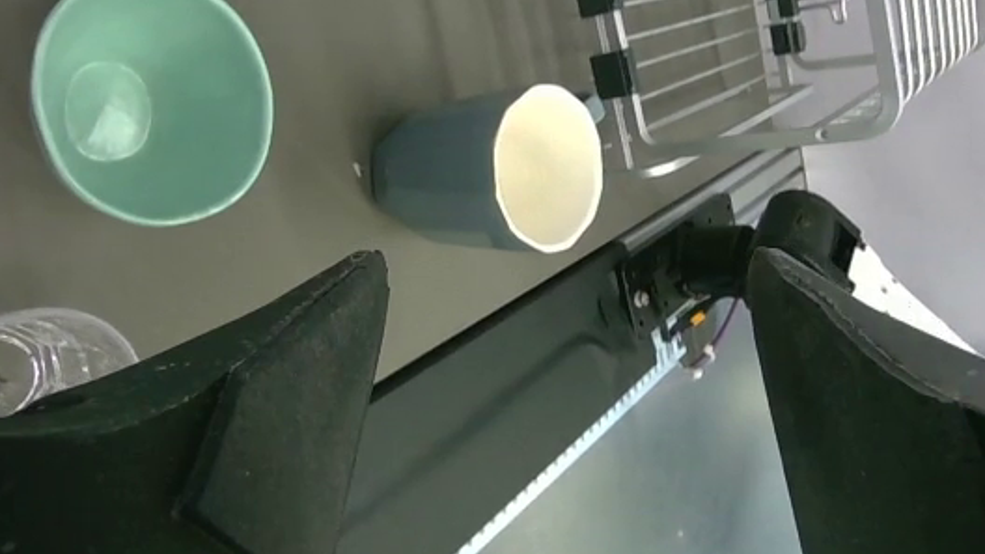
If the goal is to get the teal-green mug farther from the photo's vertical midline, should I tap its right or left side? right
As seen from the camera, a string stretched from the teal-green mug to the gripper would run in which direction, left or right? right
